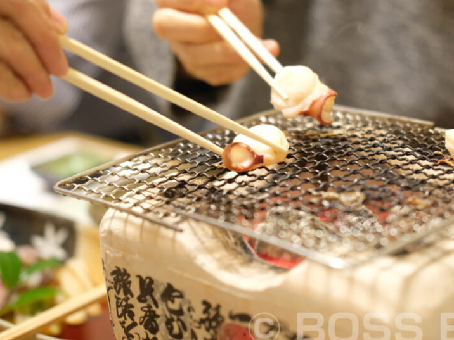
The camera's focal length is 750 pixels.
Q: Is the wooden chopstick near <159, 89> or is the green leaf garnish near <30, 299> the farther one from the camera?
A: green leaf garnish
